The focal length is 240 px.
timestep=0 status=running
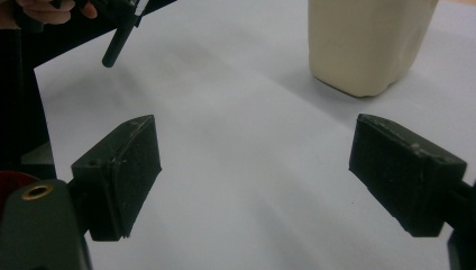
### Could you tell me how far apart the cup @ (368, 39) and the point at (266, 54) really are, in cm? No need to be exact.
15

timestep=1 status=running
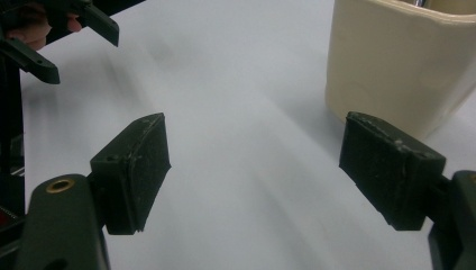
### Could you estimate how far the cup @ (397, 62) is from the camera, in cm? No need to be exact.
13

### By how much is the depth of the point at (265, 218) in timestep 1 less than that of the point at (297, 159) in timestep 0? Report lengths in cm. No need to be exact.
3

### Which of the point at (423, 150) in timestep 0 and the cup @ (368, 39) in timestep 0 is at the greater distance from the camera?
cup @ (368, 39) in timestep 0

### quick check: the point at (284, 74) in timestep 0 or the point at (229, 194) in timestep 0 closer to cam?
point at (229, 194) in timestep 0

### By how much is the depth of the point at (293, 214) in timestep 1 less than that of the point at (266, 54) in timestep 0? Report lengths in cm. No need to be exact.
14

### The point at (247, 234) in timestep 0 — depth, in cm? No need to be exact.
17

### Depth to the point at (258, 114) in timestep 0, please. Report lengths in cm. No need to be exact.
25

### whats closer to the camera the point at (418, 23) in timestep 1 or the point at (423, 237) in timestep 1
point at (418, 23) in timestep 1

